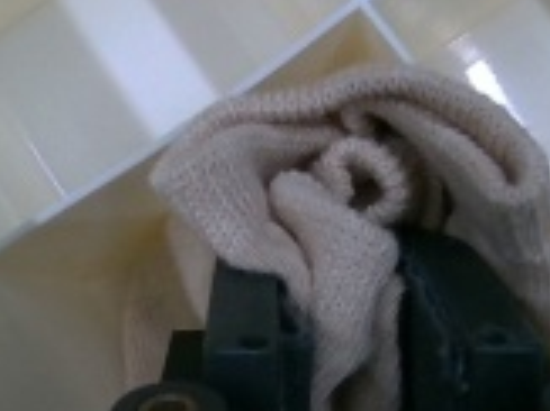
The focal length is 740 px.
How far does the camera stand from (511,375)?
6.7 cm

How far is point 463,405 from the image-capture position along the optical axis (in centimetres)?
6.9

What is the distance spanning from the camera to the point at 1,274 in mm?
113

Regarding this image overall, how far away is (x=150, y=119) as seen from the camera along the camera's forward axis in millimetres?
151

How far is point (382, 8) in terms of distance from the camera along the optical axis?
0.385ft

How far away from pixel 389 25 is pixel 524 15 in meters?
0.04

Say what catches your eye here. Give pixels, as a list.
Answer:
- rolled sock (372, 197)

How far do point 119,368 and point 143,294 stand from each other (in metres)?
0.01

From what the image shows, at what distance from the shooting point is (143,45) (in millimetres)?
154

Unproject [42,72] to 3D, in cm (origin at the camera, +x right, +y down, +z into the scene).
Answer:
(-4.8, -2.8, 15.4)

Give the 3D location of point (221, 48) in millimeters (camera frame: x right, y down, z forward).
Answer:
(-11, -32, 153)

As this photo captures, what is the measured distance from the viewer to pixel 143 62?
0.15m

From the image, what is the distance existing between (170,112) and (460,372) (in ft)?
0.32

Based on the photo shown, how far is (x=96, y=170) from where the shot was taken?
5.91 inches

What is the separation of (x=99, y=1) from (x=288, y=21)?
0.04 meters
